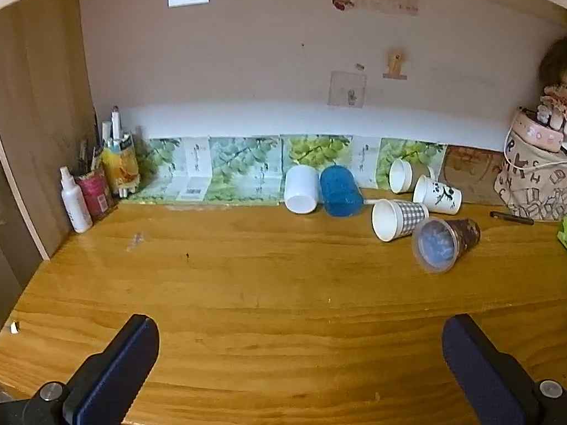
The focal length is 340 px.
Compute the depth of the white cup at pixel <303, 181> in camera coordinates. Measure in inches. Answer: 24.8
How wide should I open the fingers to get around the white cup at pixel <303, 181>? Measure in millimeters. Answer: 63
